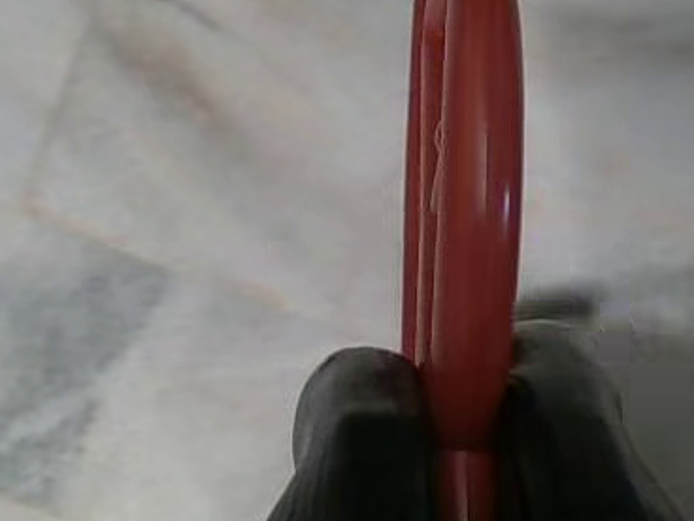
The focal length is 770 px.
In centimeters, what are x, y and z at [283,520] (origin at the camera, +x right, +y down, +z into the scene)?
(-0.5, 2.2, 6.4)

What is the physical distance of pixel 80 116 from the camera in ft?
2.189

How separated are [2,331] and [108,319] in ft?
0.313

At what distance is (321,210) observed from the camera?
63.7 cm

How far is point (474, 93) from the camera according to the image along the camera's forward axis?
0.238 ft

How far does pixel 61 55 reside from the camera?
0.663 metres

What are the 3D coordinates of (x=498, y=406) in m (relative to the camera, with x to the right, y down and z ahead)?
(0.015, 0.014, 0.074)

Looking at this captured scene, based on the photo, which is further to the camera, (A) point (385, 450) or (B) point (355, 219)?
(B) point (355, 219)

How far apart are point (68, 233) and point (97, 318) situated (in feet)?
0.249

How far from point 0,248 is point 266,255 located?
23.3 centimetres

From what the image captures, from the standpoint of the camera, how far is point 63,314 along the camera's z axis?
0.679 meters

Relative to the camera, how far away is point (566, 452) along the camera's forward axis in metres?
0.065

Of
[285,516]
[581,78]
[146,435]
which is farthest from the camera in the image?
[146,435]

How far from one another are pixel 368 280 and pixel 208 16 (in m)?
0.245

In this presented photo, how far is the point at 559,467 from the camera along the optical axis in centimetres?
6.3

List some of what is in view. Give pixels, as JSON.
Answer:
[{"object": "red plastic hanger", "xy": [476, 106]}]

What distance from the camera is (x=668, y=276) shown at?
609 millimetres

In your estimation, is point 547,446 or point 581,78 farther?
point 581,78
